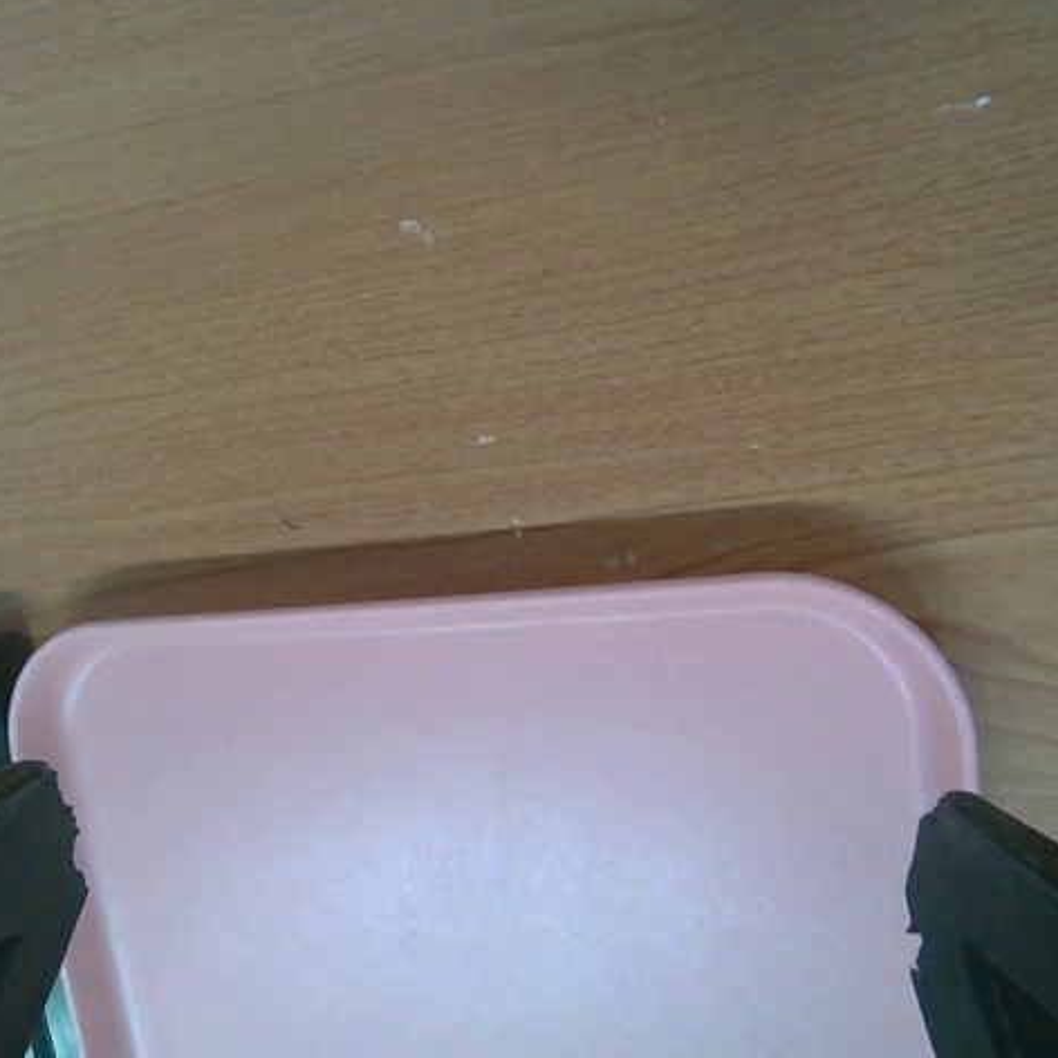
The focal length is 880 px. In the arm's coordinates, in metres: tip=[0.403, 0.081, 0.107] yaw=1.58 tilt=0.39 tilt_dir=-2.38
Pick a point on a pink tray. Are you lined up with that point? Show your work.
Pink tray: at (606, 821)
Going straight down, the gripper lands at: (622, 614)
Offset right in the picture ≈ -0.002 m
Offset up in the picture ≈ -0.049 m
Picture right, in the arm's axes = (cos(yaw), sin(yaw)) = (cos(1.58), sin(1.58)) = (-0.009, 1.000)
Picture up, in the arm's axes = (-sin(yaw), cos(yaw)) = (-1.000, -0.009)
Move = offset right · picture right + offset up · picture up = -0.002 · (-0.009, 1.000) + (-0.049) · (-1.000, -0.009) = (0.049, -0.002) m
Target = tip + move = (0.403, 0.081) + (0.049, -0.002) = (0.452, 0.079) m
Length of the move = √(0.049² + (-0.002)²) = 0.049 m
Lined up (within 0.02 m)? 0.049 ≥ 0.02, so no
